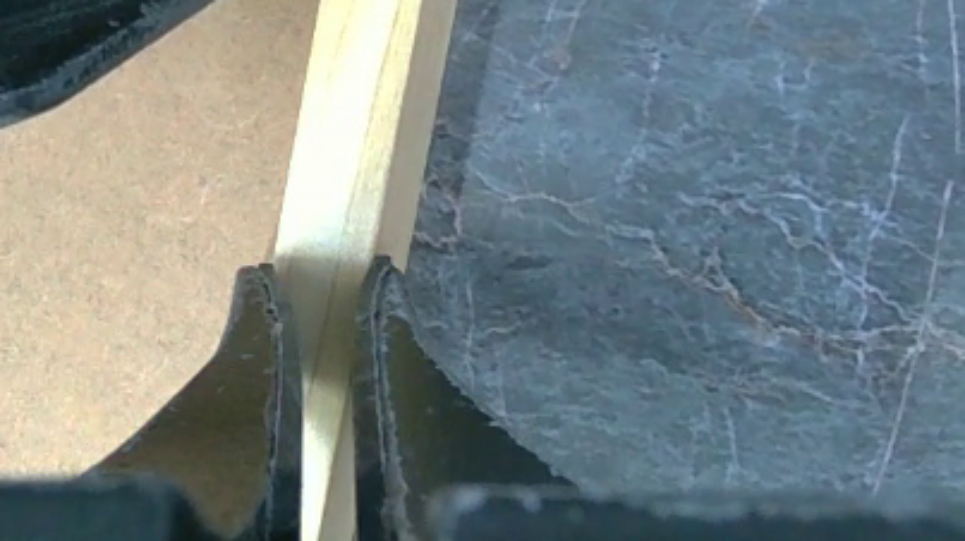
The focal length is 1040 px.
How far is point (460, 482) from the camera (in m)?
0.076
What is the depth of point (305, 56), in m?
0.158
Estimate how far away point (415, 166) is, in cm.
14.9
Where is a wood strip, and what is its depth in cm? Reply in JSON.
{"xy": [326, 238], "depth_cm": 14.7}
